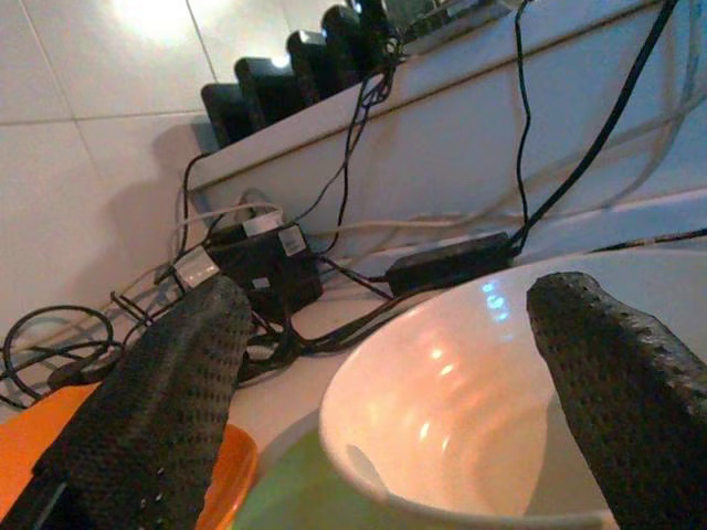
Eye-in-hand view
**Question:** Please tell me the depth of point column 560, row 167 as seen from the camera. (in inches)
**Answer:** 16.5 in.

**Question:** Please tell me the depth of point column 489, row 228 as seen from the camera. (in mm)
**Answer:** 483 mm.

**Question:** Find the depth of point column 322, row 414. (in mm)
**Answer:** 171 mm.

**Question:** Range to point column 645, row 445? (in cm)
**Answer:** 6.4 cm.

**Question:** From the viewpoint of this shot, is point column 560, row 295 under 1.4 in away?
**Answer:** No.

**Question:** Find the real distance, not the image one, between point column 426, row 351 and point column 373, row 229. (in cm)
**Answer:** 35.1 cm.

